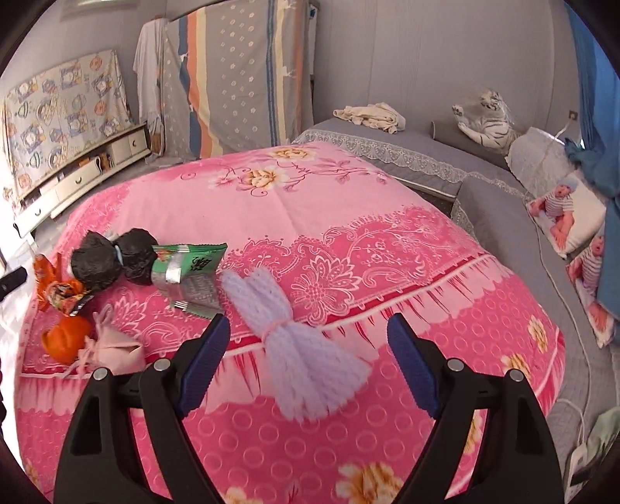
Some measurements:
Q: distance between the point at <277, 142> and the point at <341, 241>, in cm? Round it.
approx. 175 cm
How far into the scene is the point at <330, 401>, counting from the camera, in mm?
approx. 126 mm
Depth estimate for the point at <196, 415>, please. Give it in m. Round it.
approx. 0.13 m
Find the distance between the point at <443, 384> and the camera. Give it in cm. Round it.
approx. 6 cm
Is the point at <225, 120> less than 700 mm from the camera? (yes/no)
no
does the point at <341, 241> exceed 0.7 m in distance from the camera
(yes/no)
no
